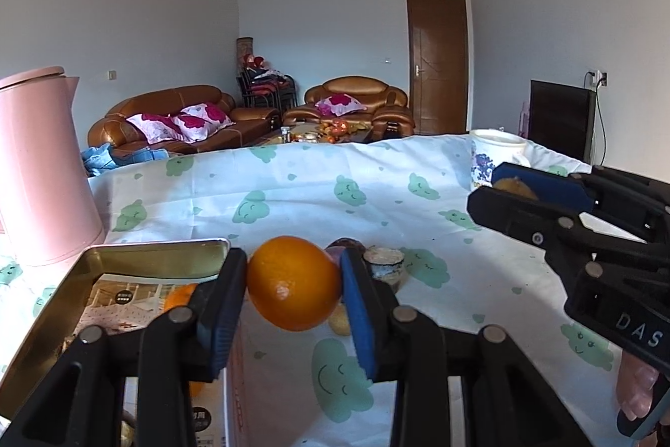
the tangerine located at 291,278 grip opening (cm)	4
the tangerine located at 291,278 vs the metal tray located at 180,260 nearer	tangerine
